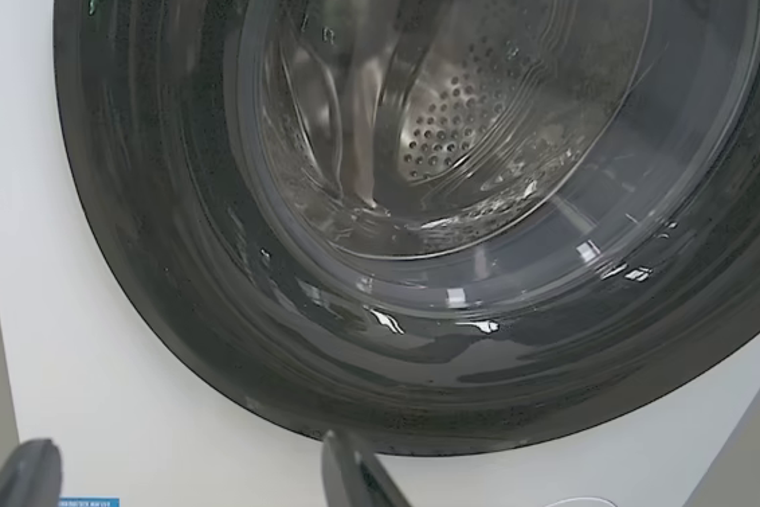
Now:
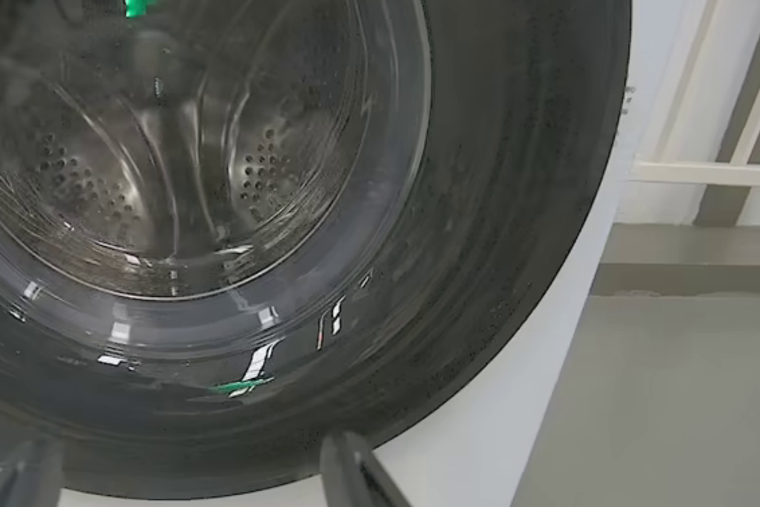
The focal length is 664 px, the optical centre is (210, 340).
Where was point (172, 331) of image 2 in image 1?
[425, 293]
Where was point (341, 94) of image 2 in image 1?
[643, 64]
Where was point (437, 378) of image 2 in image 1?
[702, 349]
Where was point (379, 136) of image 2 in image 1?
[672, 108]
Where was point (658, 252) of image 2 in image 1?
hidden
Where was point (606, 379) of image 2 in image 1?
hidden
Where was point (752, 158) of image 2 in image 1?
out of view
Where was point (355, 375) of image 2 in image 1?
[622, 343]
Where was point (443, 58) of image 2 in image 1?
out of view
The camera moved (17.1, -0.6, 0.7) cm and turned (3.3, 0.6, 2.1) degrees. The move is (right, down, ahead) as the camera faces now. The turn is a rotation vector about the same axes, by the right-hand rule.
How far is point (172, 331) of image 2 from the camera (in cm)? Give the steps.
In image 1: (425, 293)
Lens distortion: small
With the camera's turn undone = (425, 293) rotated by (-3.3, -0.6, -2.1) degrees = (416, 324)
Disparity in x = 416 - 172 = 244 px
Pixels from centre = 416 - 210 = 206 px
Depth = (focal length · move right - pixels from centre · move ahead) / disparity = (664 · 17.1 - 206 · 0.7) / 244 = (11354.4 - 144.2) / 244 = 11210.2 / 244 = 45.9 cm
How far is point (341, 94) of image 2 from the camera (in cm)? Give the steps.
In image 1: (643, 64)
Lens distortion: too large to triangulate
Estimated depth ≈ 39.5 cm
